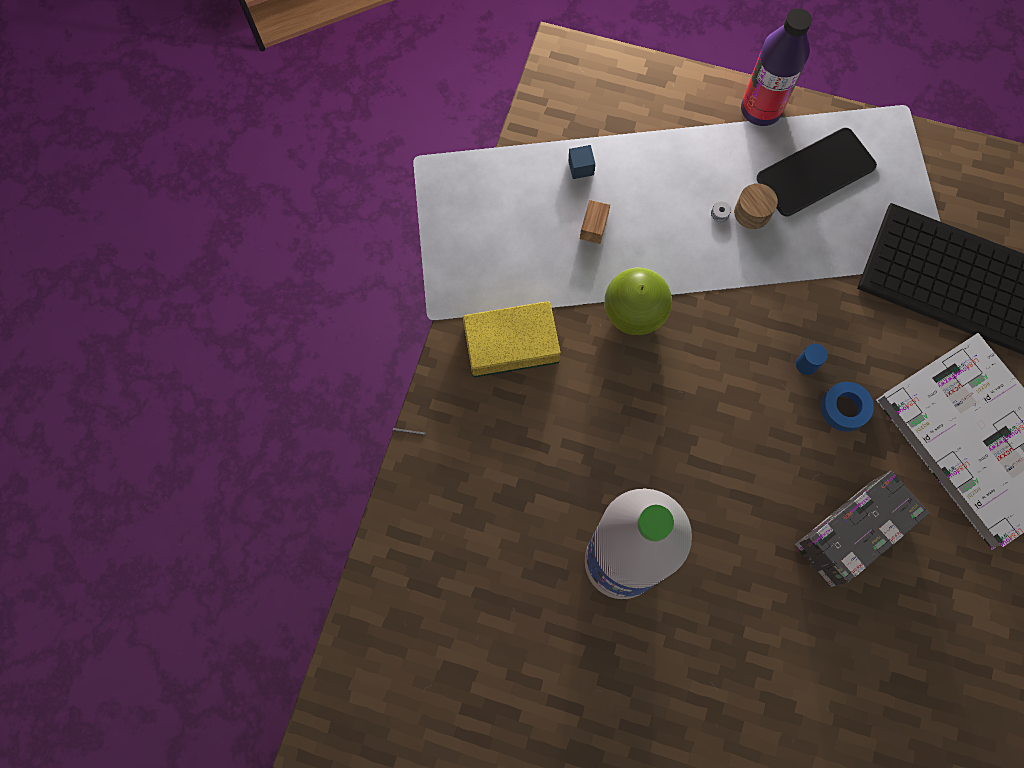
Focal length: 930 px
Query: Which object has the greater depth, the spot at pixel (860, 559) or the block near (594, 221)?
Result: the block near (594, 221)
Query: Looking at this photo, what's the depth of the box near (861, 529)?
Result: 104.3 cm
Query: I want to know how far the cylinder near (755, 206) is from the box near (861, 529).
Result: 43.1 cm
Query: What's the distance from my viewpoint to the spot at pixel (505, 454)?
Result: 114.4 cm
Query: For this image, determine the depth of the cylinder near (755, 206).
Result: 119.9 cm
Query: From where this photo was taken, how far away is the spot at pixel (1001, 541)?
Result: 107.9 cm
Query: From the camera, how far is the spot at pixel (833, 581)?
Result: 106.9 cm
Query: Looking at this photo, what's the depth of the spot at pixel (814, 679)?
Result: 106.2 cm
